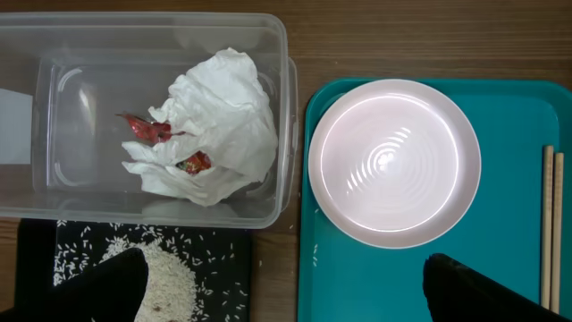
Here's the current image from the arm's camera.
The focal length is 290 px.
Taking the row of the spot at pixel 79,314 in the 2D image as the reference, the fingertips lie above it.
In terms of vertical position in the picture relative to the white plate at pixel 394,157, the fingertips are further down.
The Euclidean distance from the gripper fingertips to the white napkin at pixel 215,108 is 25.9 cm.
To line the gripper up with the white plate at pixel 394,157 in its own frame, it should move 12.4 cm right and 7.0 cm down.
